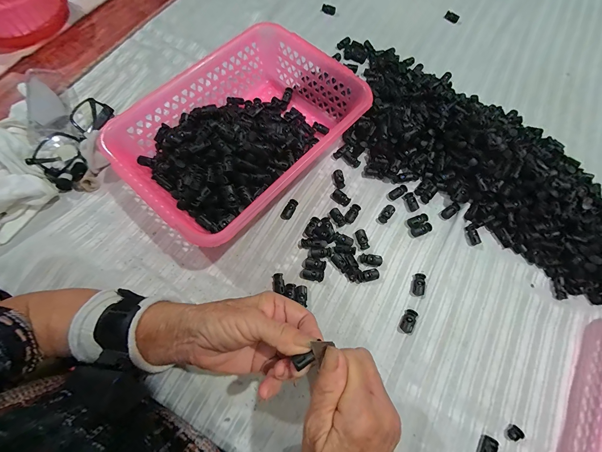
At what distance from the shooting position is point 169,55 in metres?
0.46

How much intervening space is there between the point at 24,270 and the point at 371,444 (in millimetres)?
433

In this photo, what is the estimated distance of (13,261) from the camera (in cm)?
32.6

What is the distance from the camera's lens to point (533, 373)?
29.6cm

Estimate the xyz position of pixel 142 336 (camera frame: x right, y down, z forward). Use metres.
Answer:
(-0.138, 0.096, 0.223)

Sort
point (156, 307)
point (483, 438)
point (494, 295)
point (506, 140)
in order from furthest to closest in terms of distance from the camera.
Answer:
point (506, 140), point (494, 295), point (483, 438), point (156, 307)

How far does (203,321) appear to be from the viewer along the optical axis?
207 millimetres

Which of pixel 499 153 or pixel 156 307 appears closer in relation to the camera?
pixel 156 307

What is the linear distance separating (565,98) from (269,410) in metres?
0.69

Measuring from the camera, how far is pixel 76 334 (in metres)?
0.23

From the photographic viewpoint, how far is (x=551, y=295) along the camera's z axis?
1.075 feet

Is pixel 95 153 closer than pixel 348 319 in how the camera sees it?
No

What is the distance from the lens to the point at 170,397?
0.28 meters

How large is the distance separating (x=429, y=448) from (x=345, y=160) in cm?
35.6

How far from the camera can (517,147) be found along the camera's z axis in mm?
358

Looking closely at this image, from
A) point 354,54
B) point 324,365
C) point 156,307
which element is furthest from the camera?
point 354,54

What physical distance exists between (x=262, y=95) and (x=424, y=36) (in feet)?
1.10

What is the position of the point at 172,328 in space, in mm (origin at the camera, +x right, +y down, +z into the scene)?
(-110, 87, 219)

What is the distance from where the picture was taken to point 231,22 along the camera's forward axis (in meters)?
0.49

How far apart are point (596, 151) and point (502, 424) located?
449mm

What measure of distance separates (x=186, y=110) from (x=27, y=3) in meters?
0.37

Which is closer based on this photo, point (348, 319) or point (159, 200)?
point (159, 200)

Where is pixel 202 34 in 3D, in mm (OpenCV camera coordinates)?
(-181, -352, 472)
